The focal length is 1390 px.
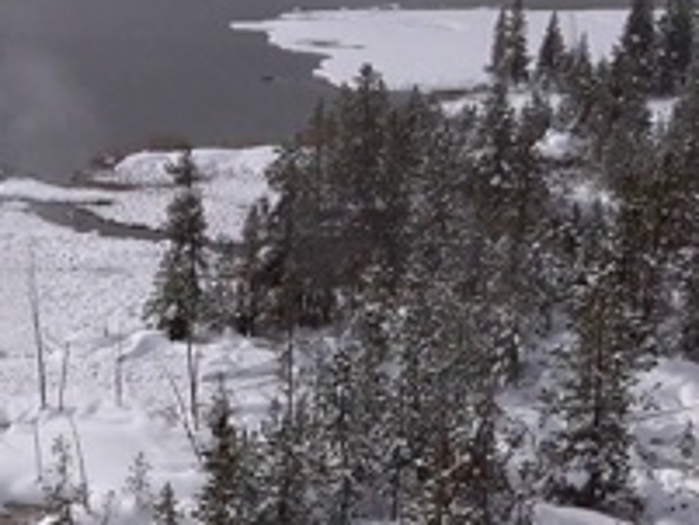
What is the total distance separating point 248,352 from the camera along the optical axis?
51009 mm

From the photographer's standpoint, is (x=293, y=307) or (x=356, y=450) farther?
(x=293, y=307)

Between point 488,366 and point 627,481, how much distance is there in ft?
23.4

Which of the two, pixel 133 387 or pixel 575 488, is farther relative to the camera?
pixel 133 387

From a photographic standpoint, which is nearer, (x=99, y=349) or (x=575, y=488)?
(x=575, y=488)

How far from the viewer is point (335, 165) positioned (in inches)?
2623

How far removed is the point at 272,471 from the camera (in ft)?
106

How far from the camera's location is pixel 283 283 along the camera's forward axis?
2116 inches

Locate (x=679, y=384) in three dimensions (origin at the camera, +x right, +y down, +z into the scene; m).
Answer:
(10.62, 4.05, 47.17)

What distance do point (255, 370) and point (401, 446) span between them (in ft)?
47.4

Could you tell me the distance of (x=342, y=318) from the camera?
5030 centimetres

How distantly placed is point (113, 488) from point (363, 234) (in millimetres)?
27804

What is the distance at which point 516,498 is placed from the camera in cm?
3461

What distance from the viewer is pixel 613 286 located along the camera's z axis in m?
39.6

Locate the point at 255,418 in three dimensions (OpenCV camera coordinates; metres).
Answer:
(-2.97, 4.92, 43.39)

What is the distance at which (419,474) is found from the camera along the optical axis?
113 ft

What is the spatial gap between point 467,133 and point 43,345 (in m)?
31.7

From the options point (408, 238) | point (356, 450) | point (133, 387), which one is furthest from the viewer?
point (408, 238)

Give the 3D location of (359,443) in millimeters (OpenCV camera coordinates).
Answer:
(223, 4619, 35494)

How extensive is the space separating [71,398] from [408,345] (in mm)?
13264

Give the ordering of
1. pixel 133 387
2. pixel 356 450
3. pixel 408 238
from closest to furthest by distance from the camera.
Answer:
pixel 356 450, pixel 133 387, pixel 408 238

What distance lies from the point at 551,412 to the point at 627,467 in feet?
8.75

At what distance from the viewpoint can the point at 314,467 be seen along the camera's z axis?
3363 cm
